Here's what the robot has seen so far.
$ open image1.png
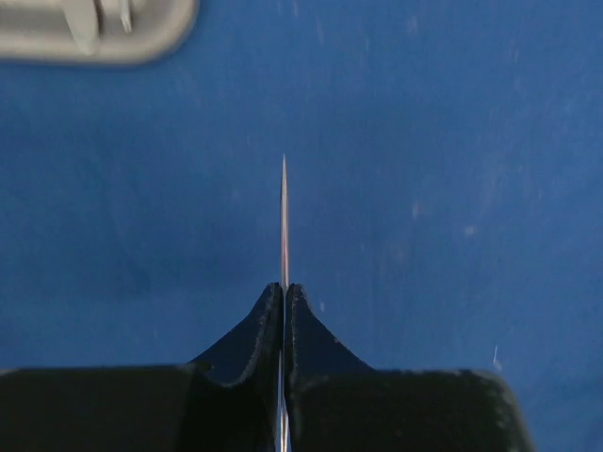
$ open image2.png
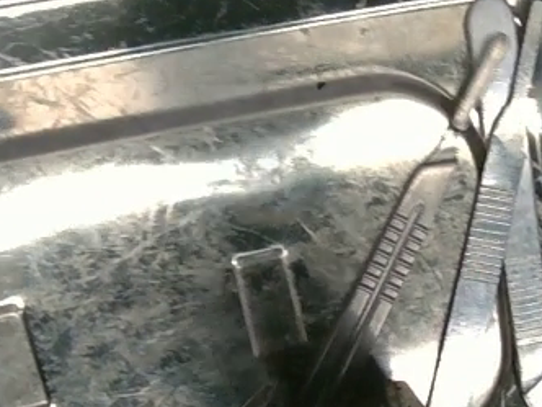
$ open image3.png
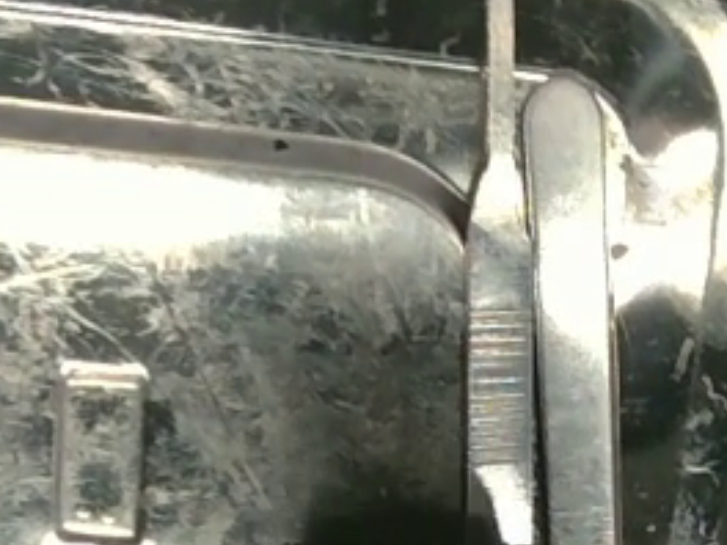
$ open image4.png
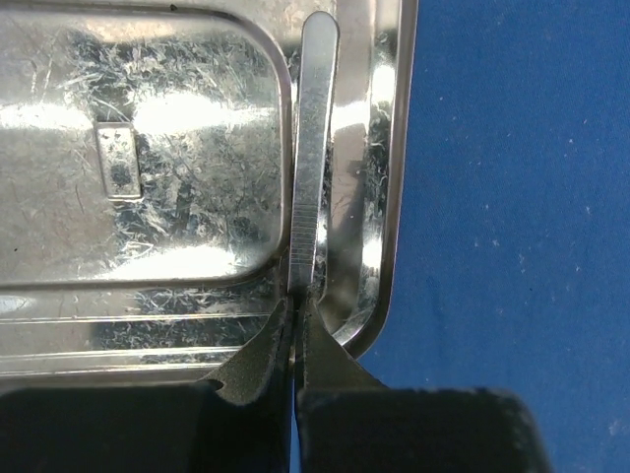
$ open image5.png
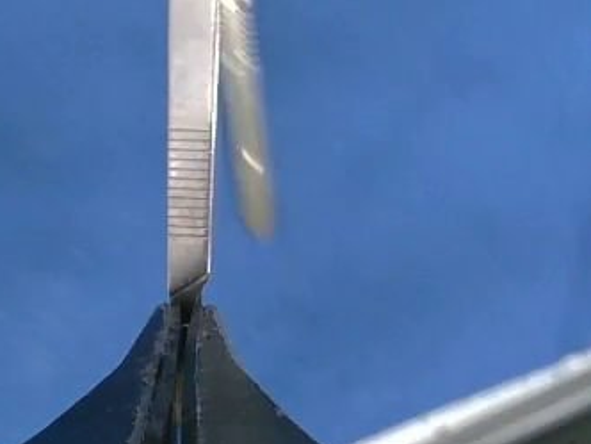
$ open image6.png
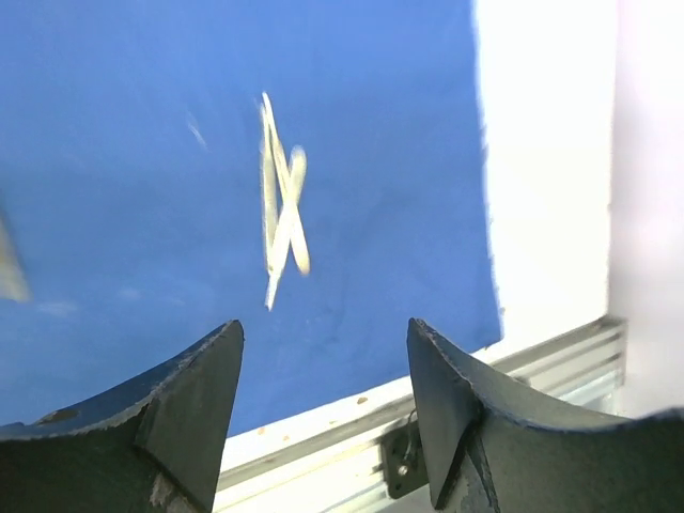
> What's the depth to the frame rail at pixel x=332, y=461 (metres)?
0.397
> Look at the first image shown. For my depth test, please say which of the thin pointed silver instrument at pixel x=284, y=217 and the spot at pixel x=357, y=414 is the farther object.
thin pointed silver instrument at pixel x=284, y=217
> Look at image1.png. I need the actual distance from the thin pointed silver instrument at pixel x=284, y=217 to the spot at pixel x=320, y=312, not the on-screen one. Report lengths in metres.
0.061
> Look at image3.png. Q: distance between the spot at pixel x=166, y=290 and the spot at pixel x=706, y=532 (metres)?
0.085
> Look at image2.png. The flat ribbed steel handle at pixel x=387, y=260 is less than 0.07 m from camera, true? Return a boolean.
False
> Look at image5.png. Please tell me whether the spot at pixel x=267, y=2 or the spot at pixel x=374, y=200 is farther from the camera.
spot at pixel x=374, y=200
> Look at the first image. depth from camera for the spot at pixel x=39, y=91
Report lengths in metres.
0.158
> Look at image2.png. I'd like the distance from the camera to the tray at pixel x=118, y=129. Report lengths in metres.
0.149
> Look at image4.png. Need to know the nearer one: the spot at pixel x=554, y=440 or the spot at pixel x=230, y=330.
spot at pixel x=230, y=330
